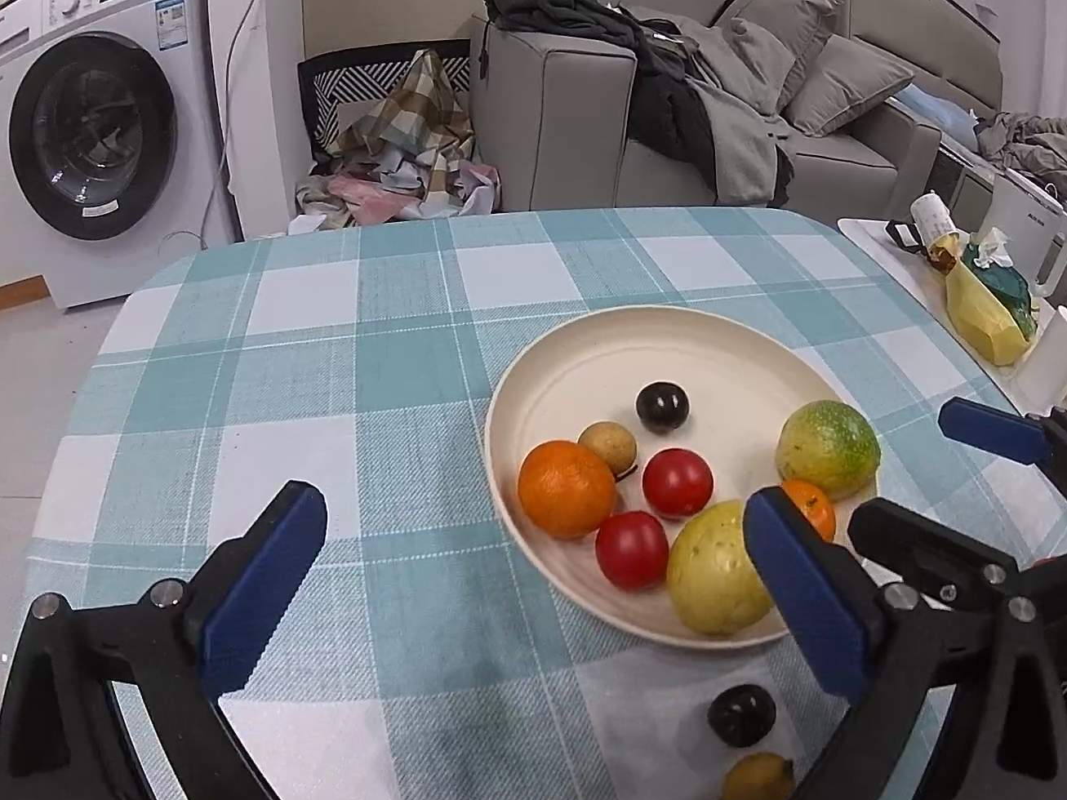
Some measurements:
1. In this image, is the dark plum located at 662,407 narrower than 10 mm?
nope
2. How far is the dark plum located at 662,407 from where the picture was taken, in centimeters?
roughly 23.4 cm
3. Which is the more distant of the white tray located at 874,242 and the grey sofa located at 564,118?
the grey sofa
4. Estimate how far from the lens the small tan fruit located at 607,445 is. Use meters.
roughly 0.212 m
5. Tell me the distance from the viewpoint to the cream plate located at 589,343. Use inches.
roughly 11.0 in
